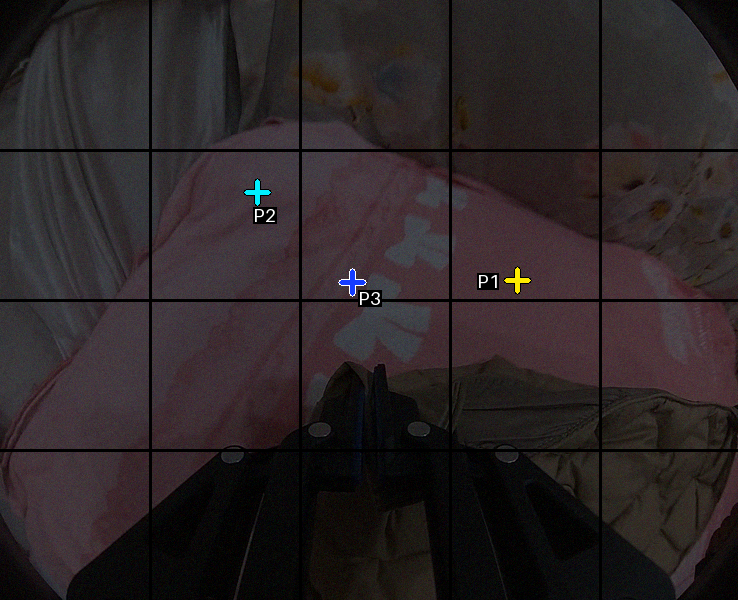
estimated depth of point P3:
0.349 metres
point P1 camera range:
0.378 metres
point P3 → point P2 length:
0.198 metres
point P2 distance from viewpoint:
0.373 metres
